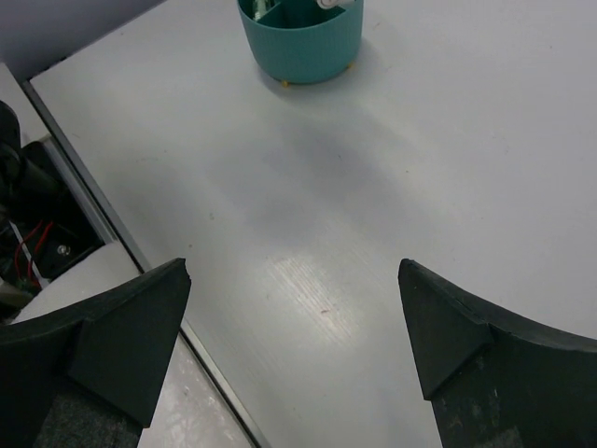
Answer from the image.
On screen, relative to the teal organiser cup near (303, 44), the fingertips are lower.
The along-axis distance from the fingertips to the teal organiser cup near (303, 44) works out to 12.8 inches.
